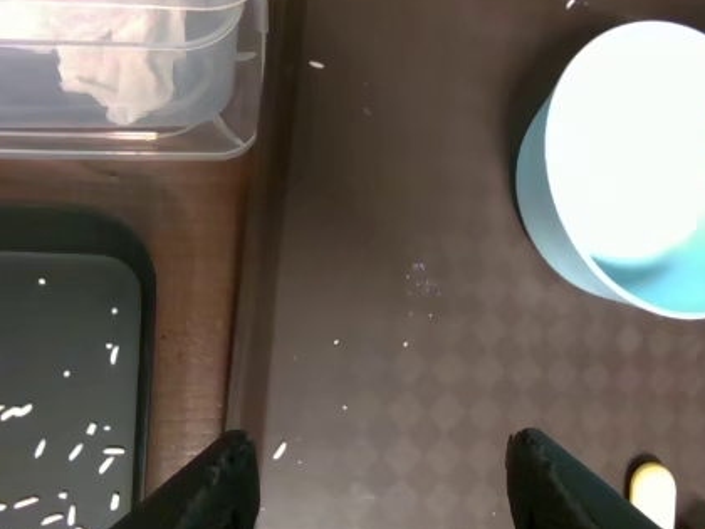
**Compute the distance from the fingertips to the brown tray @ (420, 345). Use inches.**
Around 5.2 inches to the brown tray @ (420, 345).

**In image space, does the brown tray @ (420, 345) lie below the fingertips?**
No.

